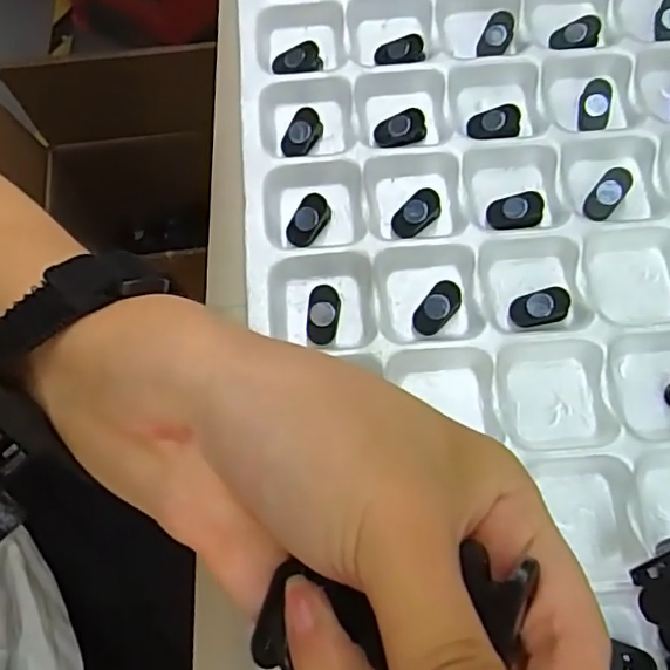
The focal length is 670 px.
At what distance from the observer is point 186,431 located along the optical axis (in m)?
0.14

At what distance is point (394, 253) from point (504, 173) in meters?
0.07

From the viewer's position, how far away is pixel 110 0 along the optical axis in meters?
1.26

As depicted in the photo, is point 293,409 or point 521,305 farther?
point 521,305

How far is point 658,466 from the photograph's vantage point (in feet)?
0.81

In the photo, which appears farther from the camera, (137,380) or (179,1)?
(179,1)

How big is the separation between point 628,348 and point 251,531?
0.602 feet

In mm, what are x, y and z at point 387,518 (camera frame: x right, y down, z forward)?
(9, 33, 120)

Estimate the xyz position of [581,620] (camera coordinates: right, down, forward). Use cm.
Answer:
(4.6, 5.3, 12.5)

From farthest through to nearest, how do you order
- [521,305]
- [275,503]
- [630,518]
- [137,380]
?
[521,305] > [630,518] > [137,380] > [275,503]

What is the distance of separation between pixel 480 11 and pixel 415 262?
0.459 ft

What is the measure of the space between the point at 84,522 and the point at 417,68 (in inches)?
11.63

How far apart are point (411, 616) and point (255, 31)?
0.28 metres

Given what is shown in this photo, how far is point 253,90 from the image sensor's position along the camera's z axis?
0.984 ft

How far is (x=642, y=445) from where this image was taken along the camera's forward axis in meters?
0.24

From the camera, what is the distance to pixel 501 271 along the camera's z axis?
0.913 feet

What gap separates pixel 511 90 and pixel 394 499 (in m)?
0.24

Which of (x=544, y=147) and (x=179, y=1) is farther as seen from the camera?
(x=179, y=1)

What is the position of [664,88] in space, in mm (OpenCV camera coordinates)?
(151, -113, 307)

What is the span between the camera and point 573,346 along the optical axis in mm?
258

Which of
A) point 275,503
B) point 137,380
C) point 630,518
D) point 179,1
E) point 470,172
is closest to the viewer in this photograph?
point 275,503

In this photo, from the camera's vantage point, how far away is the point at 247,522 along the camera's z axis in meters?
0.14

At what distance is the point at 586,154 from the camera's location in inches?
11.49
